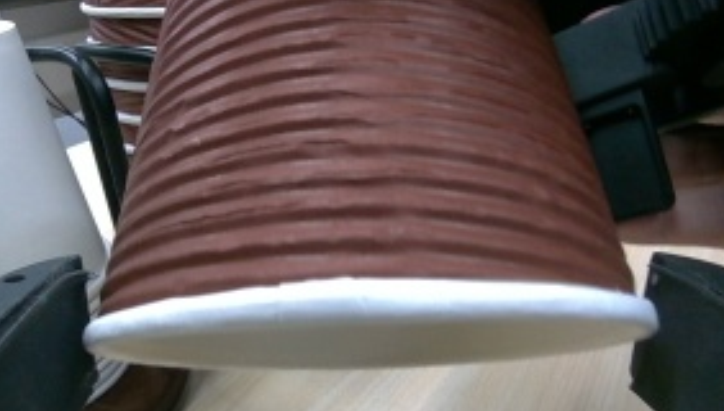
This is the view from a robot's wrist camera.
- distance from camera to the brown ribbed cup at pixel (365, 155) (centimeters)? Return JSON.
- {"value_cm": 6.1}
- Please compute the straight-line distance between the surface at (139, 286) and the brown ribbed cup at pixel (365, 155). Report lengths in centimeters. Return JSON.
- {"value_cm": 3.0}
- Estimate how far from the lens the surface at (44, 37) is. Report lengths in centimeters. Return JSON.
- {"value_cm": 150.3}
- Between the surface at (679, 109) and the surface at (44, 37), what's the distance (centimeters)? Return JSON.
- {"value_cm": 173.2}
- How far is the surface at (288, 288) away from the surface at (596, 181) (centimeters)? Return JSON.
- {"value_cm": 4.4}
